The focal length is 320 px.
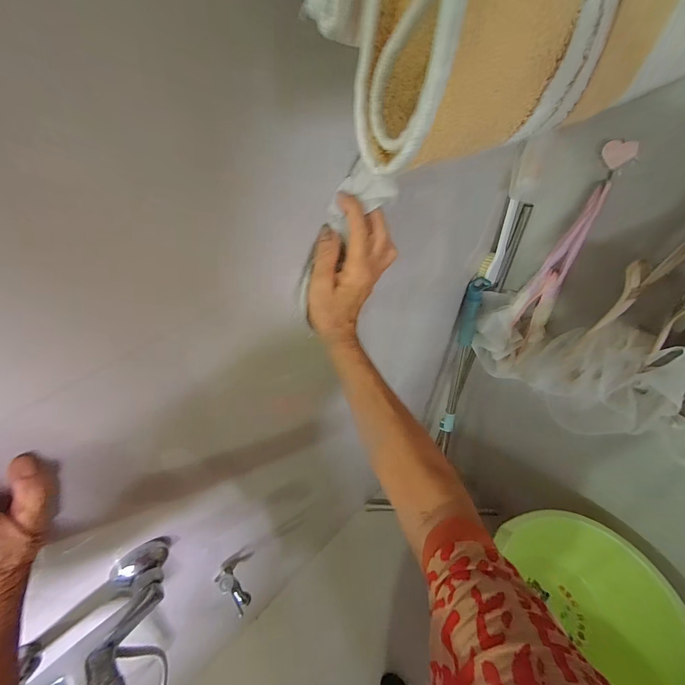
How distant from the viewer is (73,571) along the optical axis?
394mm

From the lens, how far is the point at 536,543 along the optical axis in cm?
93.3

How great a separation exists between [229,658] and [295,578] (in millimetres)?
239

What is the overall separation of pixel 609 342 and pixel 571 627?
719 mm

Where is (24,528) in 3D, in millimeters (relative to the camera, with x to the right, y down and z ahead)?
(-235, 137, 239)

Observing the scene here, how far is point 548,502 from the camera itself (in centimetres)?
89.4

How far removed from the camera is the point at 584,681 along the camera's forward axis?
0.546ft

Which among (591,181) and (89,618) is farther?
(591,181)

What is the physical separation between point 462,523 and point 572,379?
395 mm

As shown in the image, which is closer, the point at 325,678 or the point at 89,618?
the point at 89,618

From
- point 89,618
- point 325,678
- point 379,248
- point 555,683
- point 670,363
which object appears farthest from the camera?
point 325,678

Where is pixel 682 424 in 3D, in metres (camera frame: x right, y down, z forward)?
(0.525, 0.127, 0.500)

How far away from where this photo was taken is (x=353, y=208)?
0.29 meters

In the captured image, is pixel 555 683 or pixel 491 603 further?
pixel 491 603

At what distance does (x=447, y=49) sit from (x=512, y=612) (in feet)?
0.93

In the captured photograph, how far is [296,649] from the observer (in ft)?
3.04

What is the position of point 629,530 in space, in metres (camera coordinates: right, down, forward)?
(0.661, 0.434, 0.747)

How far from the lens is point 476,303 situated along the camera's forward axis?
2.220 ft

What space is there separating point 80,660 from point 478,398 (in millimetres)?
940

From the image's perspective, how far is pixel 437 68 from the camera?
0.317ft

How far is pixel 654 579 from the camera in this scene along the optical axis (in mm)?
698

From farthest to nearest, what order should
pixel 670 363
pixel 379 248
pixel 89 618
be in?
pixel 670 363, pixel 89 618, pixel 379 248

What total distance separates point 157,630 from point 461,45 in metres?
0.86
